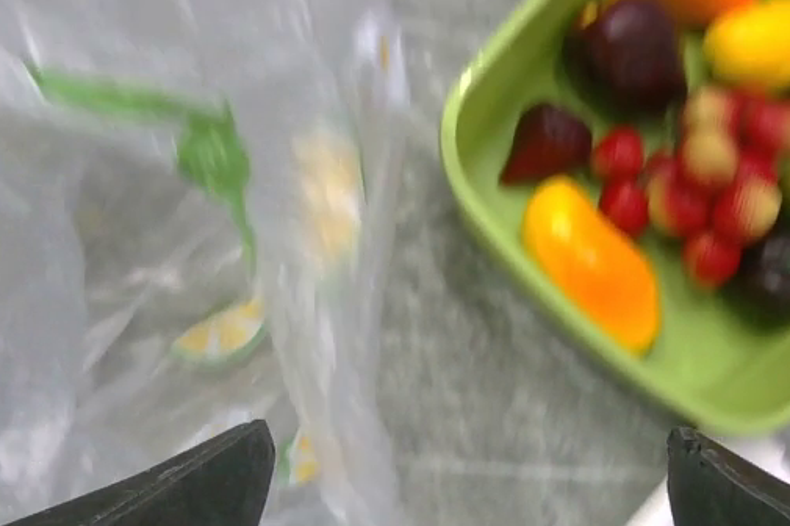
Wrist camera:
Q: If someone blew on the green tray at (737, 376) from the side facing the middle of the photo, which way would it drift in the image, left or right?
A: right
Q: Would the green tray at (737, 376) appear on the left or right if this photo were shown mirrored?
A: left
Q: When the red fruit at (553, 135) is dragged toward the photo's centre, which side of it leads, right or left?
A: left
Q: If only the right half of the picture were blacked out, would the plastic bag at (22, 373) be mostly blacked out too?
A: no
